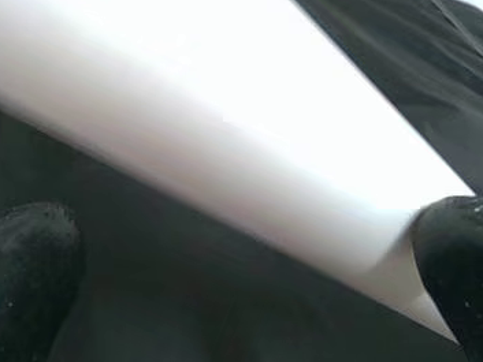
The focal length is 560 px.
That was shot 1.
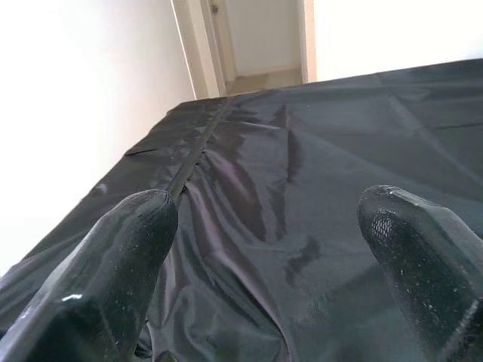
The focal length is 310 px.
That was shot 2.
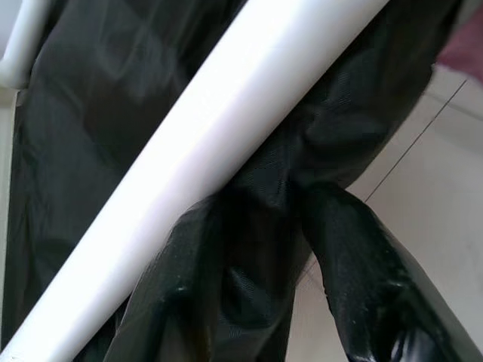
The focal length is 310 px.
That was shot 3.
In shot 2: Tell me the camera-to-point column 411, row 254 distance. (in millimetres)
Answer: 72
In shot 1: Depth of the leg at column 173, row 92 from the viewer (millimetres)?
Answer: 76
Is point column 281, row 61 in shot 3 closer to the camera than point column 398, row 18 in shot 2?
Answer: Yes
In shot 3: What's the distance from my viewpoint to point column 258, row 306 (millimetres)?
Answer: 110
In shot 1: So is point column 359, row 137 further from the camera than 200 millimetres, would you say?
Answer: No
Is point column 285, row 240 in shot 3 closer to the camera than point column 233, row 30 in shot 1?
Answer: No
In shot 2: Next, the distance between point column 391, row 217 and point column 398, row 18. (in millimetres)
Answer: 738
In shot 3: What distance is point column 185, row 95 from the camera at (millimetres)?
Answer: 92
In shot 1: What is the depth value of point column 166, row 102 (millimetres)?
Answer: 76
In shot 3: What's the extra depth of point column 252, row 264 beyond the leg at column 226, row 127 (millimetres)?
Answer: 22
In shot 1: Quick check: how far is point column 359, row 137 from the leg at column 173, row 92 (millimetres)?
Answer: 36
